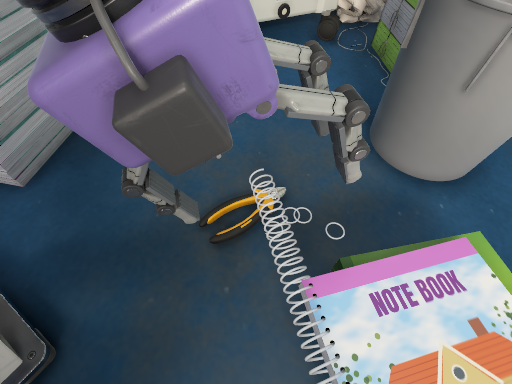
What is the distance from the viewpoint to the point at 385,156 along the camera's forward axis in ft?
1.639

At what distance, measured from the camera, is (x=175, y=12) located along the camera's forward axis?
8.7cm

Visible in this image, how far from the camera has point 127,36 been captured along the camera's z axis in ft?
0.295

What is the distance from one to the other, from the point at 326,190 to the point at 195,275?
0.254 m

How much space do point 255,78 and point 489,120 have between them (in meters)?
0.400

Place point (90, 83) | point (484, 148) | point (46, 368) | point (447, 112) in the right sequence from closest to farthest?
point (90, 83) < point (46, 368) < point (447, 112) < point (484, 148)

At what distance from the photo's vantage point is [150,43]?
0.092 m

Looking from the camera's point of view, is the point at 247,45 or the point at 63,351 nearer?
the point at 247,45

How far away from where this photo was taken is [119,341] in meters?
0.323

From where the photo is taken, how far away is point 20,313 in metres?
0.322

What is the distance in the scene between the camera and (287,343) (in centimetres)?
32.7

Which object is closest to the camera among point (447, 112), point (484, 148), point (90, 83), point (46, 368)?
point (90, 83)

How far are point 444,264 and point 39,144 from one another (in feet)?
2.052

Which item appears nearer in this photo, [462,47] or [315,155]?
[462,47]

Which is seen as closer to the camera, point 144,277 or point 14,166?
point 144,277

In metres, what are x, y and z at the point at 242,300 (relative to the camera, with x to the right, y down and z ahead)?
(-0.018, 0.143, 0.354)

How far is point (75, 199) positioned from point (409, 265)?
48.7 cm

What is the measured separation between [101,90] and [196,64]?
3.7 centimetres

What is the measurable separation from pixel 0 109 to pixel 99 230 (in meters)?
0.224

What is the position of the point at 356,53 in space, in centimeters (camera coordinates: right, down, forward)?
(27.7, -38.1, 73.9)

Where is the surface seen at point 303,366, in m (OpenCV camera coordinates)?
(0.055, 0.204, 0.313)

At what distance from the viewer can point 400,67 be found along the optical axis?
41.3 centimetres

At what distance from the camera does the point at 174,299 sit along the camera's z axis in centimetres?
35.3
